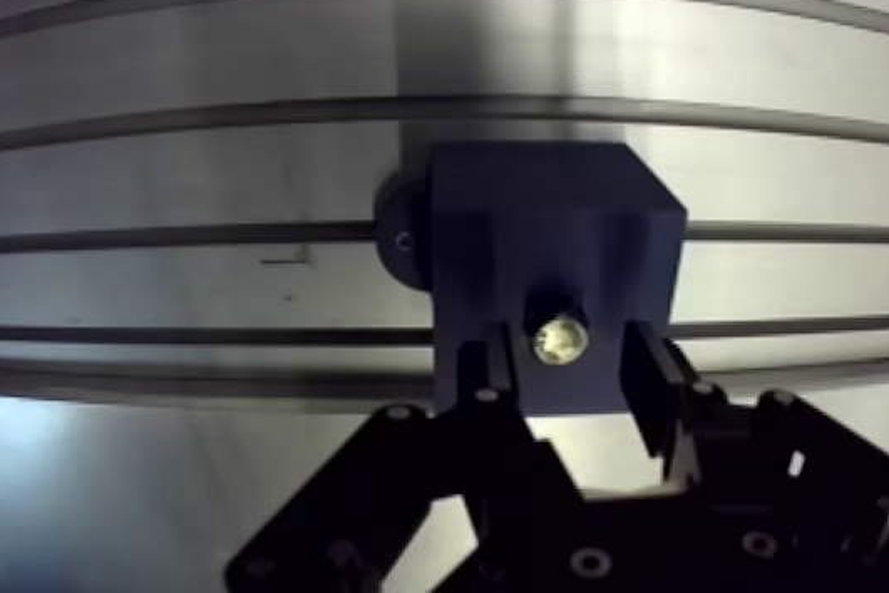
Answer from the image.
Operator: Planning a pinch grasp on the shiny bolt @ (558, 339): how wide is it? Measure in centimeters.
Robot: 1.6 centimeters
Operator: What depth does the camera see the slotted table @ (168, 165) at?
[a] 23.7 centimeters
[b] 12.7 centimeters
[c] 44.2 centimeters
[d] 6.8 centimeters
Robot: [a]
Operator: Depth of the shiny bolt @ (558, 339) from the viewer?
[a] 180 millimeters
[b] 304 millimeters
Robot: [a]
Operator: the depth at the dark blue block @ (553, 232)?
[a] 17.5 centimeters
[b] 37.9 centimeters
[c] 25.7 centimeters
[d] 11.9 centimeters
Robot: [a]
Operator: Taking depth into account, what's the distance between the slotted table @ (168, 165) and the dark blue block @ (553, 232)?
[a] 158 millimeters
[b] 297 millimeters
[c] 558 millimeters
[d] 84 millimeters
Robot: [a]
